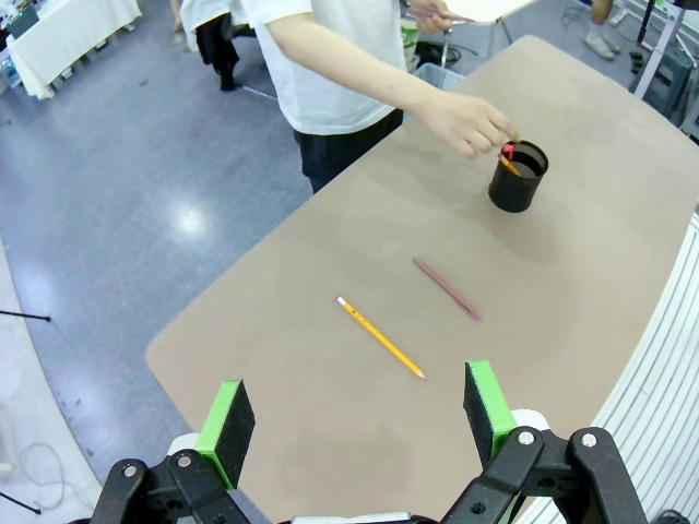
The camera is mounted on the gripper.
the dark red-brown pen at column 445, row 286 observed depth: 24.0 in
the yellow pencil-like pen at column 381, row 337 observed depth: 22.9 in
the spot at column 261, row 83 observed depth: 88.4 in
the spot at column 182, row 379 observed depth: 22.9 in
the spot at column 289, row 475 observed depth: 20.0 in
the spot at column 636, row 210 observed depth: 25.1 in
